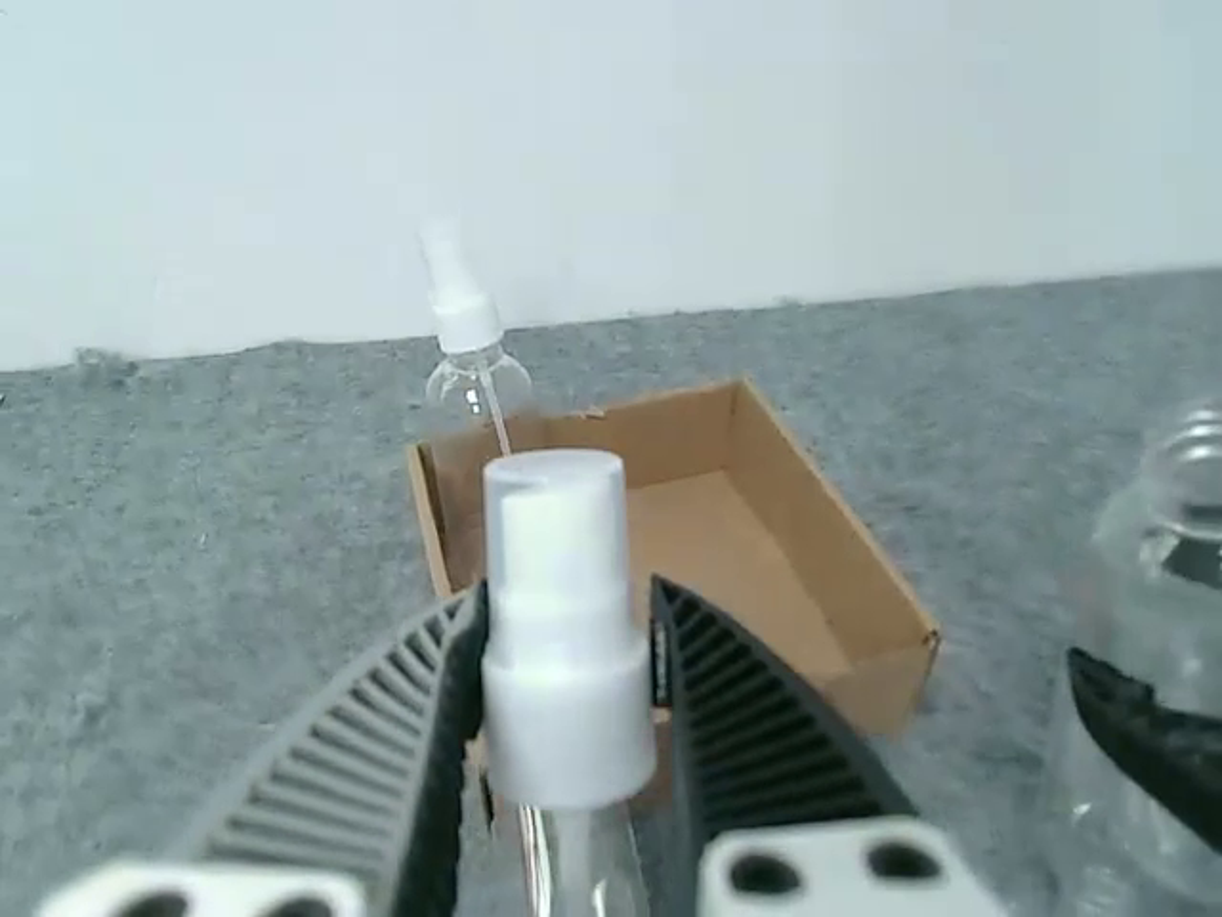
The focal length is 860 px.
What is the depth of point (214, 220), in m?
0.51
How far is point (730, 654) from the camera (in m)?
0.11
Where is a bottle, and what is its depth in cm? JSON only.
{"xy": [566, 658], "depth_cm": 11.4}
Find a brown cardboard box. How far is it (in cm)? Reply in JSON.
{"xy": [736, 516], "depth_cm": 41.4}
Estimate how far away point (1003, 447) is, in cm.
47.4
